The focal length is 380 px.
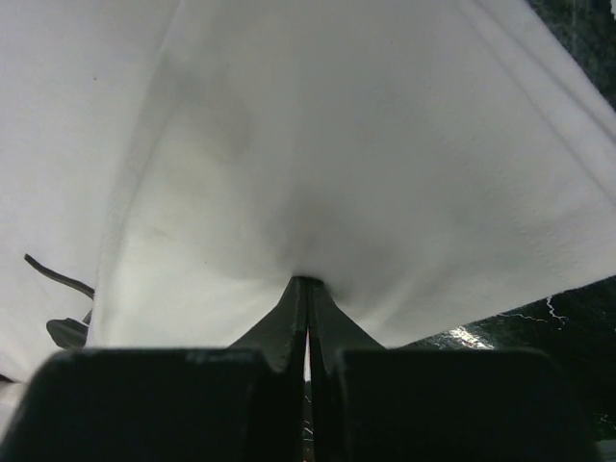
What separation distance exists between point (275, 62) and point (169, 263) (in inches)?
3.76

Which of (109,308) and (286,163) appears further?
(109,308)

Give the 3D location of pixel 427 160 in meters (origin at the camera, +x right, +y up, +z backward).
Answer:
(0.032, 0.021, -0.103)

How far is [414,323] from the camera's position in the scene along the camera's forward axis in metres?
0.147

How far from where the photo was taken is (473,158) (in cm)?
10.0

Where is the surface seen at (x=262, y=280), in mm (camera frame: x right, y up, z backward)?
(-20, -18, -149)

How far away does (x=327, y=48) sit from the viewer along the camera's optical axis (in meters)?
0.090

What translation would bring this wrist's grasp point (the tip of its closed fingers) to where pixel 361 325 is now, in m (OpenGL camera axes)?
(0.022, -0.017, -0.003)

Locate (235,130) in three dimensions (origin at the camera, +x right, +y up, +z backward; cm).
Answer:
(-2.2, 3.1, -11.0)

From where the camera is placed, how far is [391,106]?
96 mm

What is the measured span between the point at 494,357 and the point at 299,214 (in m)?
0.094

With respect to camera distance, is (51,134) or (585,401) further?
(585,401)

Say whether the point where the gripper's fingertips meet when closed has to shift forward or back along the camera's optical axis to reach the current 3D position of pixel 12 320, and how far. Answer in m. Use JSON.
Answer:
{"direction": "forward", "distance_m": 0.089}

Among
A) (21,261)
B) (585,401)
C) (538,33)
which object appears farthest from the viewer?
(21,261)

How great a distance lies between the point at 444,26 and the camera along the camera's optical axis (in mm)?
82

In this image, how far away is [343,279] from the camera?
0.451 ft

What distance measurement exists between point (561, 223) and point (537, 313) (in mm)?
45

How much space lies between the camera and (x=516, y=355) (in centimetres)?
3.4

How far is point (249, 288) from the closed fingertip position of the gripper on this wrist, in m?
0.024

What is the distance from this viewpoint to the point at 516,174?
0.100 m

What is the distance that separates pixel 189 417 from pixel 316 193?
92 millimetres

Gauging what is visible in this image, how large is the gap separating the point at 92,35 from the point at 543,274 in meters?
0.151

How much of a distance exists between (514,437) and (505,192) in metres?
0.088

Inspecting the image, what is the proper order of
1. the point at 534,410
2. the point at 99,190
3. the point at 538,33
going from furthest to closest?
the point at 99,190
the point at 538,33
the point at 534,410

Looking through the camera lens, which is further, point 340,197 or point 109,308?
point 109,308

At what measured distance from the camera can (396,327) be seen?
0.495ft

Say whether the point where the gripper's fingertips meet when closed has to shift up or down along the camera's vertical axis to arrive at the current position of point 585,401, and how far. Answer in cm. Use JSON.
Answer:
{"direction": "down", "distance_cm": 5.5}
